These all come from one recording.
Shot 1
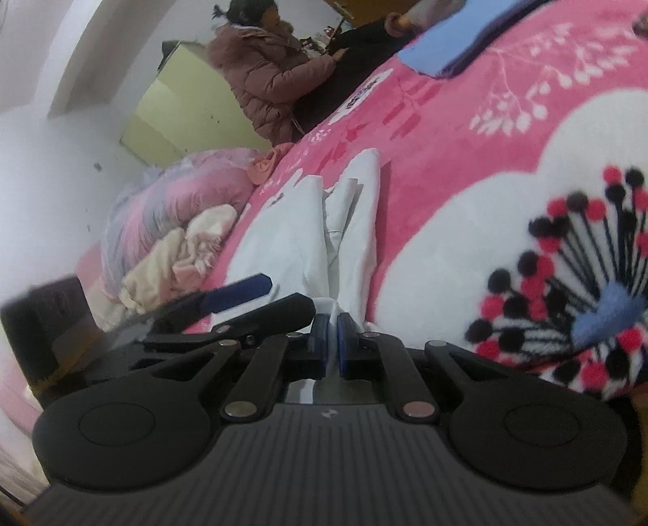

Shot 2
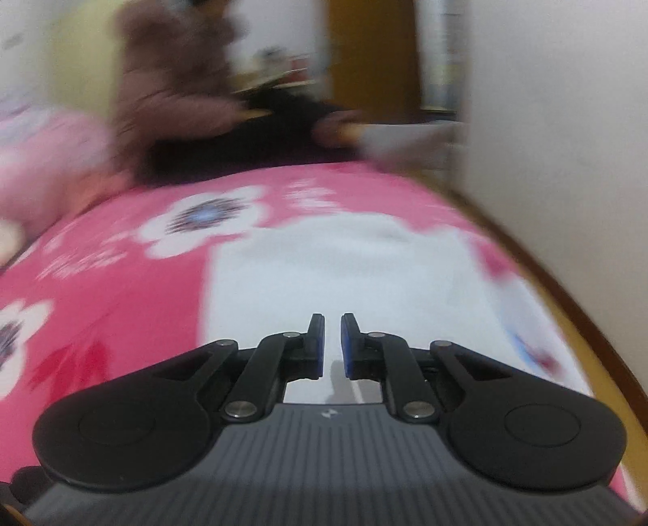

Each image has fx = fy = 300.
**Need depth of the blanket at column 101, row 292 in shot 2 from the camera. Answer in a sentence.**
It's roughly 322 mm from the lens.

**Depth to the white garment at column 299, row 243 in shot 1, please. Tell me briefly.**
Somewhere near 248 mm.

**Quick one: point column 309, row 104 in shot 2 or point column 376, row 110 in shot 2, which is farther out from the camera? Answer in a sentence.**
I think point column 376, row 110 in shot 2.

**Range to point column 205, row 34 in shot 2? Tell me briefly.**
Close to 597 mm.

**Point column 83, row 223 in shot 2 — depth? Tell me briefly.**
527 mm from the camera.

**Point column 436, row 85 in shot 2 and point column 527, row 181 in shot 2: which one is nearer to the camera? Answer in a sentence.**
It's point column 527, row 181 in shot 2.

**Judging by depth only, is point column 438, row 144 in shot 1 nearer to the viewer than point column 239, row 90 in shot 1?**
Yes

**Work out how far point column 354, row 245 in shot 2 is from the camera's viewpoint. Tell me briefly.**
About 259 mm from the camera.

